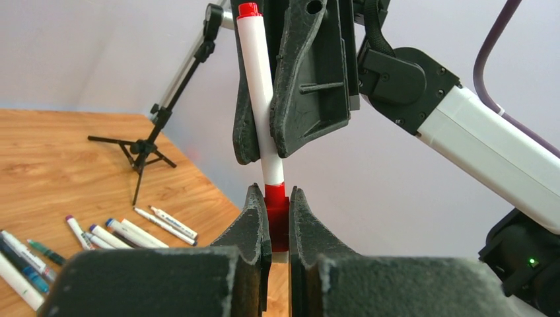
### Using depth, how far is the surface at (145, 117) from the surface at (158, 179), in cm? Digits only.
23.3

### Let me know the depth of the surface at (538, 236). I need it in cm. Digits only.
30.8

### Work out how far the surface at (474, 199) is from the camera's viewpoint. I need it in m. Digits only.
0.595

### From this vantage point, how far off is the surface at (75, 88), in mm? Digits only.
567

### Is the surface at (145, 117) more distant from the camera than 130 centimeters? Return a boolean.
false

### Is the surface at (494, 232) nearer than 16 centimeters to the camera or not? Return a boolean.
false

